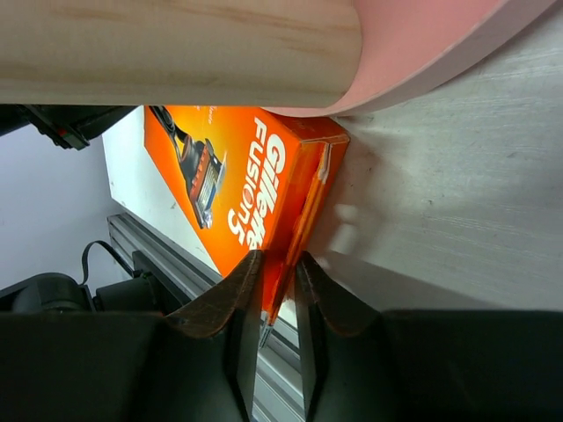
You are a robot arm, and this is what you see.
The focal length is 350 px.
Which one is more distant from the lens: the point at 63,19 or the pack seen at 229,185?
pack seen at 229,185
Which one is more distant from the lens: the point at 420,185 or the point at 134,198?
point at 134,198
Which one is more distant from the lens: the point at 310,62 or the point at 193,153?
point at 193,153
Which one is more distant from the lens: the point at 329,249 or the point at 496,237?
point at 329,249
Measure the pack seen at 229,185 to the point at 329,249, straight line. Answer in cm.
5.7
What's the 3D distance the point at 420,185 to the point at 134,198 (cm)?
40.4
